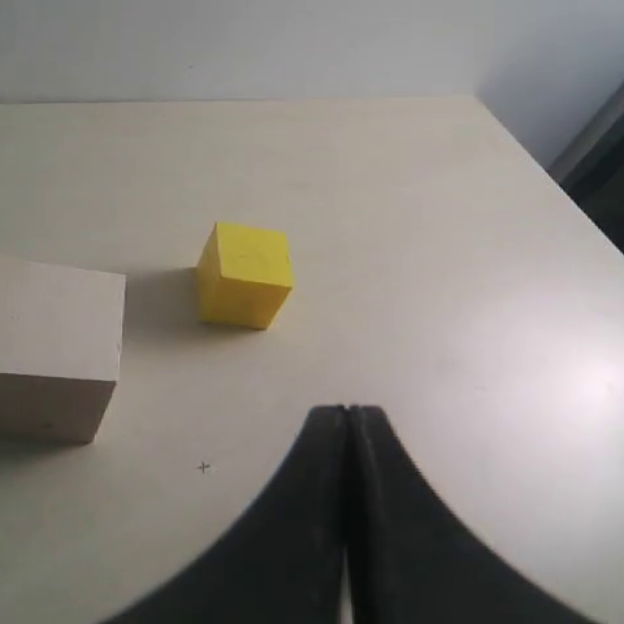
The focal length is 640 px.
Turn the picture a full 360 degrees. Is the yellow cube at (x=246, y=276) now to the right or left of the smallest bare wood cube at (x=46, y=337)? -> Right
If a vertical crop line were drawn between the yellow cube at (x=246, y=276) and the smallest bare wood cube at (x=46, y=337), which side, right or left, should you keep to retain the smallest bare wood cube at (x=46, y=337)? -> Left
